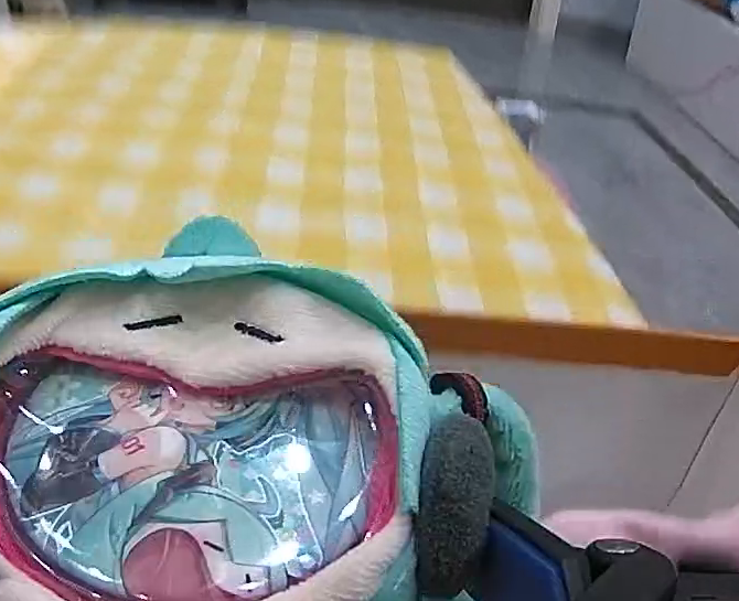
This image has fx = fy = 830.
(1) Range to the spot at x=153, y=392 in cm?
Solution: 11.6 centimetres
(2) What is the distance between the spot at x=362, y=566 and the spot at x=365, y=473, measured point to point in cm?
Solution: 1.5 centimetres
(3) the camera and the spot at x=365, y=473 less than 20 centimetres apart? (yes/no)
Solution: Yes
(4) Next: the spot at x=362, y=566 or the spot at x=541, y=196, which is closer to the camera?
Solution: The spot at x=362, y=566
(5) What's the distance to the spot at x=657, y=421 from the camera position in cm?
Solution: 29.1 centimetres
(6) How far is the spot at x=393, y=471 from me, looking through this camera in cm?
Solution: 11.4 centimetres
(7) What distance is the spot at x=475, y=512 from the camera at in cm?
Solution: 10.9 centimetres
